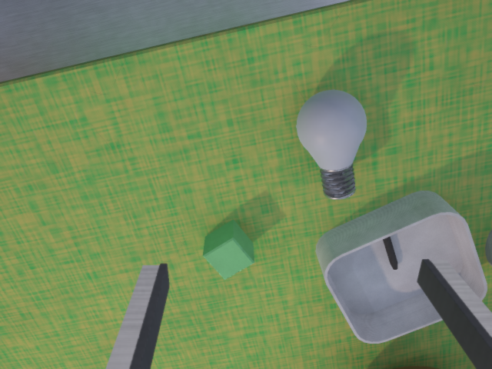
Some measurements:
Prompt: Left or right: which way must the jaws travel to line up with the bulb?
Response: right

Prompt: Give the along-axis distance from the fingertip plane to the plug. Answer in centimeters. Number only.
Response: 18.5

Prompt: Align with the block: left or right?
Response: left

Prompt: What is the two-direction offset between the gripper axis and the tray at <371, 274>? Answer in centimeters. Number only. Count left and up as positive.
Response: (-11.2, -15.4)

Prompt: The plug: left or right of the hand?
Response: right

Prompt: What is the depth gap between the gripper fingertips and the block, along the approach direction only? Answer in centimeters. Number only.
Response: 16.4

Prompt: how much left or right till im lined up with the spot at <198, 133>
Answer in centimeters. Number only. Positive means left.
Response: +4.8

